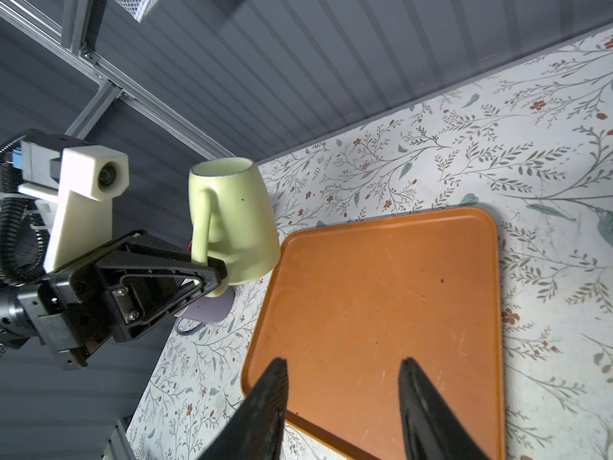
[request] How far must you still advance to be level with the orange tray near x=383, y=291?
[reply] Approximately 206 mm.
[request] Forward gap along the tool axis between gripper tips and the yellow-green mug near x=232, y=216?
[reply] It's 133 mm.
[request] Determine the left-right offset of the yellow-green mug near x=232, y=216 from the fingertips.
[reply] Something like 96 mm to the left.
[request] How much do the fingers need to go left or right to get in line with the orange tray near x=383, y=291?
[reply] Around 48 mm to the right.
